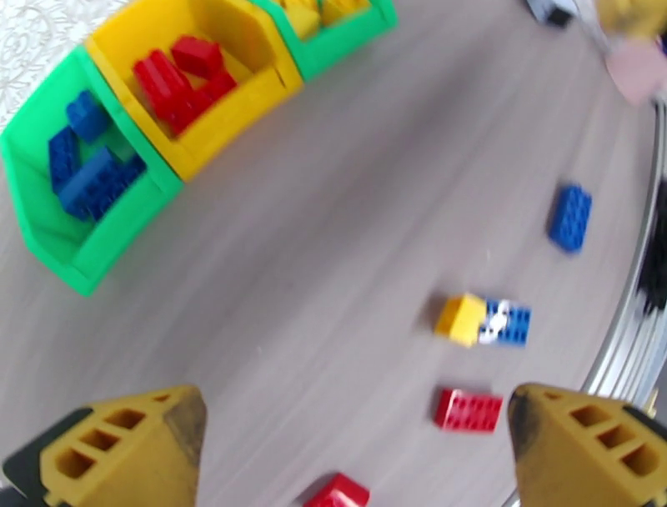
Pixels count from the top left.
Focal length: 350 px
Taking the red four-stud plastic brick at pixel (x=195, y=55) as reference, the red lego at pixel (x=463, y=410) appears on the right side in the photo.
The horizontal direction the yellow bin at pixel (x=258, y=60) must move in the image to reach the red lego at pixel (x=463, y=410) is right.
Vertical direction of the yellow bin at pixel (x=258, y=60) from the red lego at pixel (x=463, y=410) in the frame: up
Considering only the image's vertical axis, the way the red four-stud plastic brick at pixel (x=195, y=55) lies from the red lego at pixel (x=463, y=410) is up.
